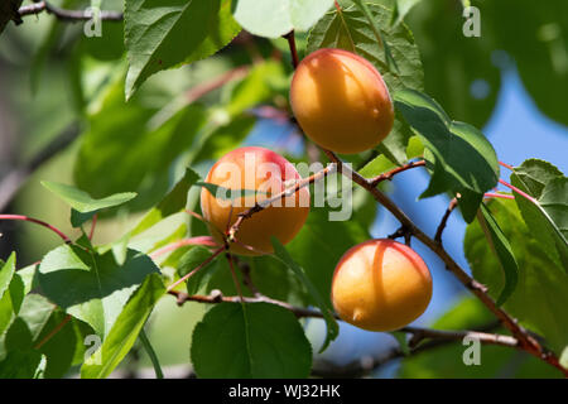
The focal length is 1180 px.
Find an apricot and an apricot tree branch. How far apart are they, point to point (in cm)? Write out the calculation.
Apricot: pixel (254, 188), depth ≈ 50.1 cm
Apricot tree branch: pixel (278, 198), depth ≈ 49.1 cm
Gap across the image ≈ 1.1 cm
Depth gap = 50.1 - 49.1 = 1.0 cm
Total distance = sqrt(gap across the image^2 + depth gap^2) = sqrt(1.1^2 + 1.0^2) = 1.5 cm
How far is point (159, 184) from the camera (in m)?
0.74
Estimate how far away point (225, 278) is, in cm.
58.5
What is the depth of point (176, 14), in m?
0.48
